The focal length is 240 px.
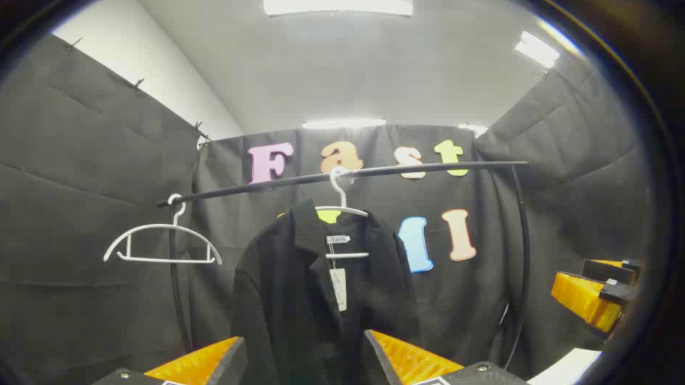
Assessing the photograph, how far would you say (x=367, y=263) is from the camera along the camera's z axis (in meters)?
0.467

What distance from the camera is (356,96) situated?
266.7 cm

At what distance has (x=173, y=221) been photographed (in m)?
0.512

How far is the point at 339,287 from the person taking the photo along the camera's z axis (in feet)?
1.405

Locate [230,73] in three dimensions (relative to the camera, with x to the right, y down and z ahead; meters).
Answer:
(-1.154, -1.597, 2.093)

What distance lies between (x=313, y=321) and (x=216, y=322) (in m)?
1.007

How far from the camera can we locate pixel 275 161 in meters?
1.354

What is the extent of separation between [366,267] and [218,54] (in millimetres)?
2641

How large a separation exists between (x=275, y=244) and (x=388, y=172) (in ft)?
0.965

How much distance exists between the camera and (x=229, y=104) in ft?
8.432

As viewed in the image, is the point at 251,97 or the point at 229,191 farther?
the point at 251,97

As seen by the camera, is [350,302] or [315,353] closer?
[315,353]

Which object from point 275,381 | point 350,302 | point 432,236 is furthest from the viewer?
point 432,236

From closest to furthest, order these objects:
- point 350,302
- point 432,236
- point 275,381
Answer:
point 275,381 → point 350,302 → point 432,236

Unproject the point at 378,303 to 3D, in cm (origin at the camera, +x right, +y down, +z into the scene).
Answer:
(7.9, 24.1, 40.6)

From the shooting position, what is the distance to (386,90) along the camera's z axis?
8.349ft

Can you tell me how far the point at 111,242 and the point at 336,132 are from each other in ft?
4.598

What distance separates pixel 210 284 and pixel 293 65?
2453 millimetres

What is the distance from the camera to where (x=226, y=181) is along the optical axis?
130.6 cm

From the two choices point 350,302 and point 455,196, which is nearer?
point 350,302

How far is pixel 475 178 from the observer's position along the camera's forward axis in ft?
3.702

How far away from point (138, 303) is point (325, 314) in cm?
98.8

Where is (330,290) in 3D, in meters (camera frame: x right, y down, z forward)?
(-0.014, 0.170, 0.330)
